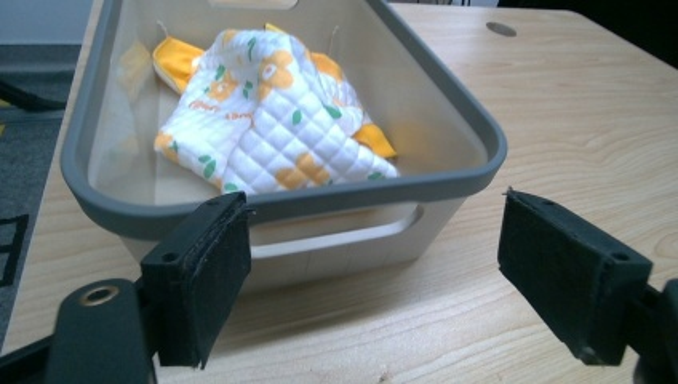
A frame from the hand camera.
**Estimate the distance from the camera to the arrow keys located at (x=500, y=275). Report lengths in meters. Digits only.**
Not visible

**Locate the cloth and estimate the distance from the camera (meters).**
(x=272, y=120), 0.175 m

